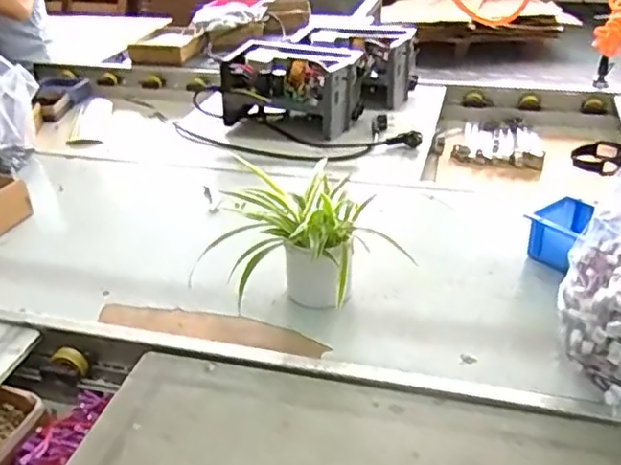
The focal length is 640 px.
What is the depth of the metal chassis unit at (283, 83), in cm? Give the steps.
Endpoints: (220, 82), (361, 96)
Actual span ≈ 32.5 cm
Span in pixels = √((361 - 220)² + (96 - 82)²) = 142 px
Distance = focal length · actual span / span in pixels = 640 · 32.5 / 142 = 146.5 cm
